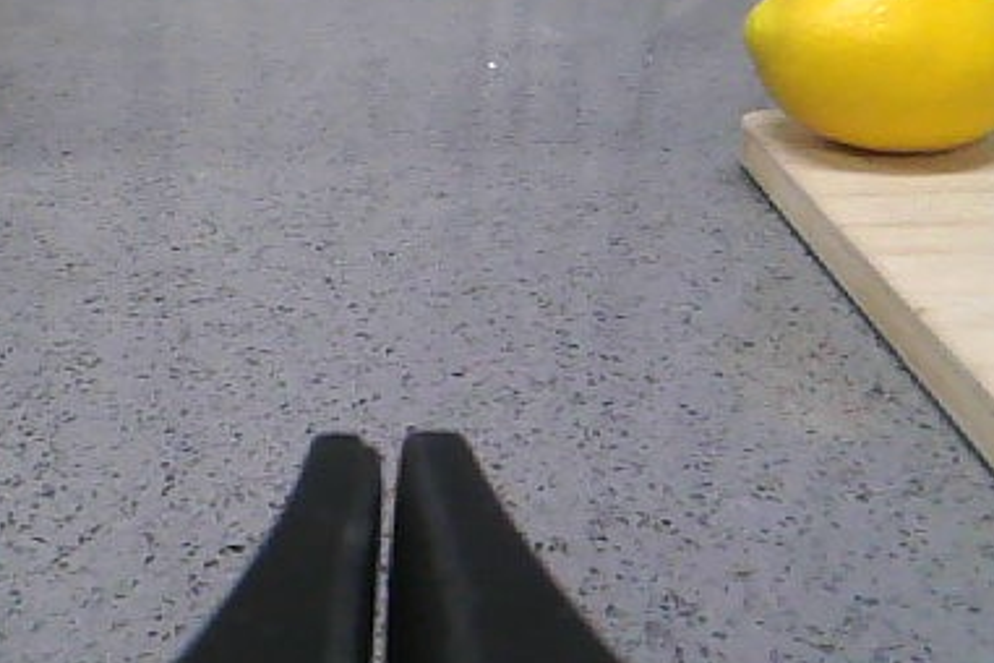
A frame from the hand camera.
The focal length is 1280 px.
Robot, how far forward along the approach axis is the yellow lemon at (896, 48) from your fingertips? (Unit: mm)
264mm in the pointing direction.
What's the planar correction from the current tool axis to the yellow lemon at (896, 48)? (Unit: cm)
To center the yellow lemon at (896, 48) on the tool axis, the gripper moves 15.1cm to the right and 3.0cm down.
